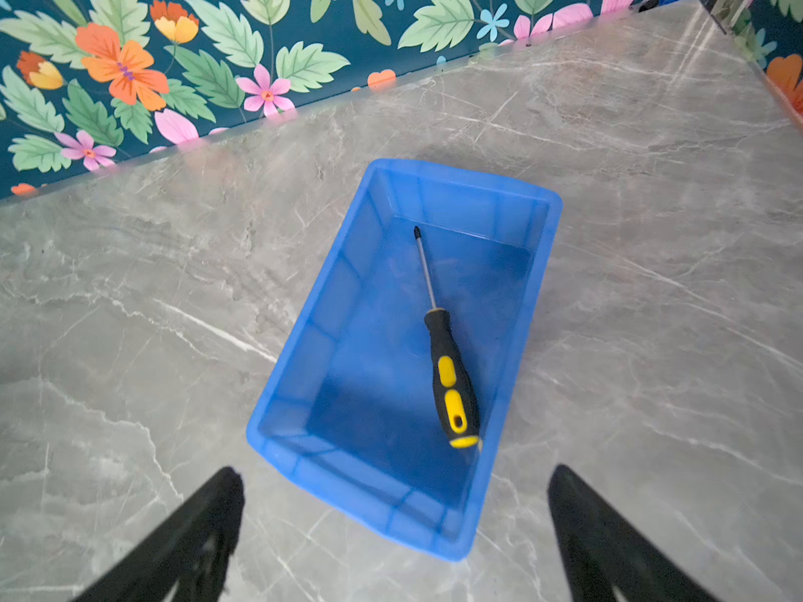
Prompt: Measure the gap from the fingertips to the screwdriver.
Response: around 12.2 cm

Prompt: Measure the gap from the fingertips to the blue bin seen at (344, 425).
Response: around 15.5 cm

